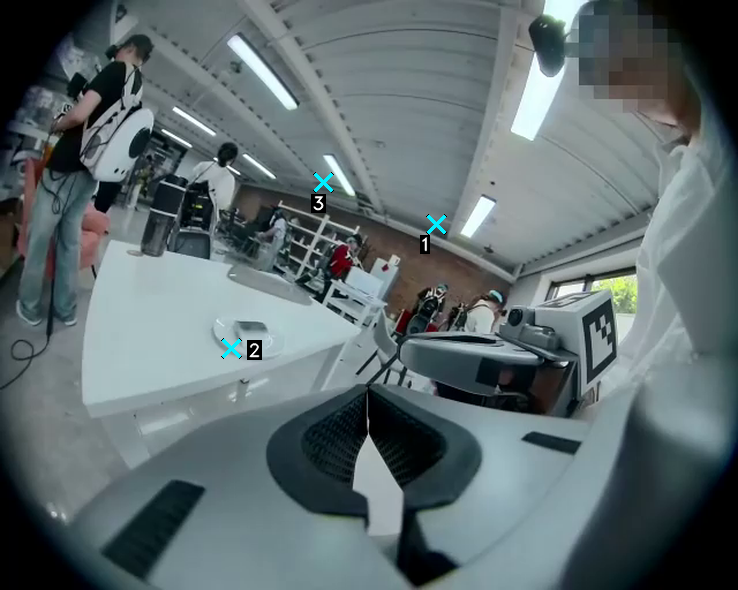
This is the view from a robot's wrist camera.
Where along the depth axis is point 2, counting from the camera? 0.26 metres
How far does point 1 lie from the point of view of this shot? 3.75 metres
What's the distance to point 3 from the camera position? 4.03 metres
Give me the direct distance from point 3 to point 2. 4.97 metres
